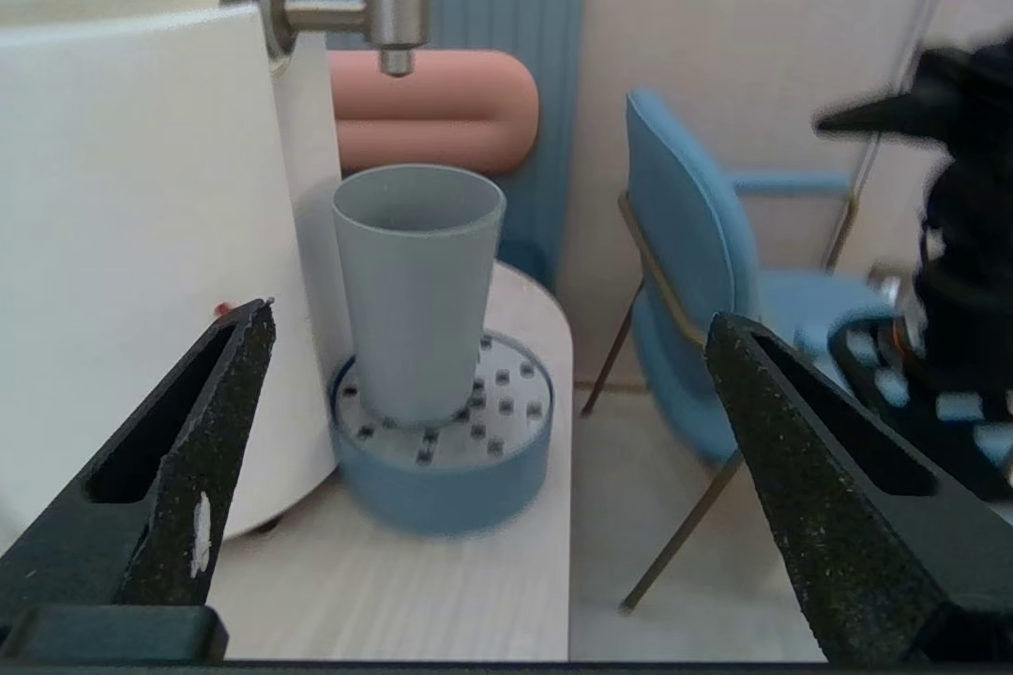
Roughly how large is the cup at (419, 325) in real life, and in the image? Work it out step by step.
Actual span ≈ 13.4 cm
Edges: (419, 164), (419, 423)
Apparent span = 423 − 164 = 259 px
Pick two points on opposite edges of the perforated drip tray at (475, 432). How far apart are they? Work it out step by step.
Actual span ≈ 11.5 cm
Edges: (339, 458), (551, 419)
Apparent span = √((551 − 339)² + (458 − 419)²) = 216 px
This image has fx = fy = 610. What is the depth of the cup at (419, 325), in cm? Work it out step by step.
Distance from the camera = focal length × actual span / apparent span = 610 × 13.4 / 259 = 31.6 cm
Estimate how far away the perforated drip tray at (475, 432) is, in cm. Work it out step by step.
Distance from the camera = focal length × actual span / apparent span = 610 × 11.5 / 216 = 32.5 cm
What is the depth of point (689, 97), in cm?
108.9
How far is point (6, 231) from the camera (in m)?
0.213
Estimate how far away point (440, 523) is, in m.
0.318
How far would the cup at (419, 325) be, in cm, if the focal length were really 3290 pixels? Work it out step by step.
Distance from the camera = focal length × actual span / apparent span = 3290 × 13.4 / 259 = 170.2 cm
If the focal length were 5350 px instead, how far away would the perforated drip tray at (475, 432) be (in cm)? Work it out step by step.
Distance from the camera = focal length × actual span / apparent span = 5350 × 11.5 / 216 = 284.8 cm
